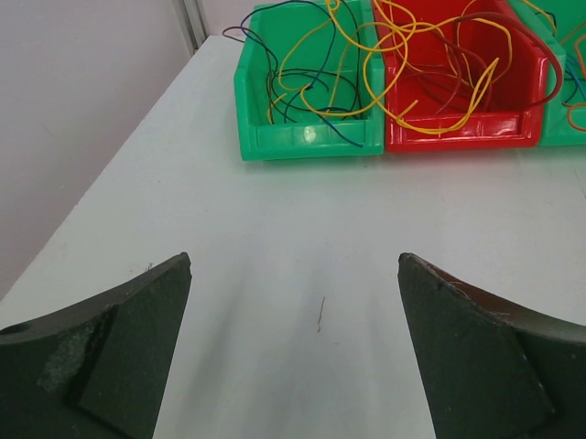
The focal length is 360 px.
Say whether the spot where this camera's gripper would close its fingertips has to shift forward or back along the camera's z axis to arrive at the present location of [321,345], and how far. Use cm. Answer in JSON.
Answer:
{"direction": "forward", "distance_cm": 7.8}

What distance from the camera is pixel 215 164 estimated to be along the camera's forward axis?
0.346 m

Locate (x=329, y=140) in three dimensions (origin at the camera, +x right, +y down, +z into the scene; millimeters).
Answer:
(27, -68, 297)

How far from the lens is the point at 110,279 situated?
0.899 ft

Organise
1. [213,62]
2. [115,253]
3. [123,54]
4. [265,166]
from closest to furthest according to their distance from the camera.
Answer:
[115,253] → [265,166] → [123,54] → [213,62]

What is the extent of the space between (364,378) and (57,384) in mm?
180

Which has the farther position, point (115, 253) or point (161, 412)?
point (115, 253)

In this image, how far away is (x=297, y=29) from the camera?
39.4 centimetres

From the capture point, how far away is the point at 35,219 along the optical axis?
0.338 m

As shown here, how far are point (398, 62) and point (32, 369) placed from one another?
29.9 cm

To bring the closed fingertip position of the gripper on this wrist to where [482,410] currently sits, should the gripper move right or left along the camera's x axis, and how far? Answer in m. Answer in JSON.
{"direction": "right", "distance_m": 0.046}

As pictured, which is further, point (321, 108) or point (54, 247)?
point (321, 108)

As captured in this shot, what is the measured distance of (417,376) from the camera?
0.210 metres

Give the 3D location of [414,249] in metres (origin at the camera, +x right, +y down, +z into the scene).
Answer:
(0.088, 0.020, 0.265)

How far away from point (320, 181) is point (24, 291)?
253 mm

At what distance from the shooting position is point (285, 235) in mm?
284

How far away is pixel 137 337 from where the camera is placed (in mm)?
102

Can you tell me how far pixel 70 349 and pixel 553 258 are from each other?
289 mm

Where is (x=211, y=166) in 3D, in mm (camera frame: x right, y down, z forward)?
(-82, -54, 345)

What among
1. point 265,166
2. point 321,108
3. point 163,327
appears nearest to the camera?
point 163,327

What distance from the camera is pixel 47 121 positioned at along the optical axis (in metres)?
0.341

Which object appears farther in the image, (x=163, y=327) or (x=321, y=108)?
(x=321, y=108)

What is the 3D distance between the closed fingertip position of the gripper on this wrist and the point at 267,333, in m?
0.104

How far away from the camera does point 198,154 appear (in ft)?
1.178

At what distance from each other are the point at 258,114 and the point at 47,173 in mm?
216

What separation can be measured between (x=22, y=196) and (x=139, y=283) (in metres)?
0.297

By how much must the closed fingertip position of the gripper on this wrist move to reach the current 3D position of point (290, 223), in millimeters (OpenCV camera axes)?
(-3, -17, 142)
